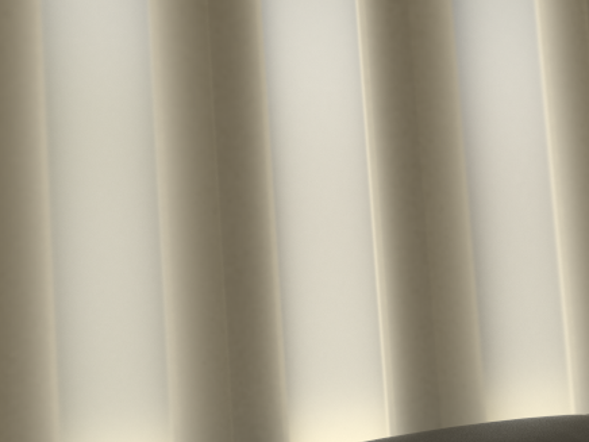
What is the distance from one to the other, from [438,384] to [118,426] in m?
0.82

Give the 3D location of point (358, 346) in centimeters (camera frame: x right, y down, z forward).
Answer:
(17, 32, 316)

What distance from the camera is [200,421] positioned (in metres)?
3.06

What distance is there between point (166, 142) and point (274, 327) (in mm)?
543

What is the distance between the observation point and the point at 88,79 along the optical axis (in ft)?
9.94

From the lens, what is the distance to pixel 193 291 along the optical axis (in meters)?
3.07

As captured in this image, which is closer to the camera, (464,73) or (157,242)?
(157,242)

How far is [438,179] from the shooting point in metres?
3.23

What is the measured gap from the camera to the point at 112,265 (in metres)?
3.03

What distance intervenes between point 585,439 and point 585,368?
398mm

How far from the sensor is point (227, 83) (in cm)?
311

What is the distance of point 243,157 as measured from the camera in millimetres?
3110

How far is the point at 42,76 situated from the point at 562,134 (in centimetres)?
141

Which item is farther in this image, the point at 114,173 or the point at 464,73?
the point at 464,73

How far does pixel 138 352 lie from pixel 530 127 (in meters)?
1.21

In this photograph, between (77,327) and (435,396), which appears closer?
(77,327)

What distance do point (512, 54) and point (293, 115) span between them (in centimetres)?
66

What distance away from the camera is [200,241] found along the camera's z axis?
10.1ft

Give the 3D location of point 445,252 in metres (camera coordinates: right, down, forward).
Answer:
(0.41, 0.08, 3.23)

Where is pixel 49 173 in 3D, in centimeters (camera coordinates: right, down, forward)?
(-59, -12, 300)

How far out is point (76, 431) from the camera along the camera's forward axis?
9.82 feet
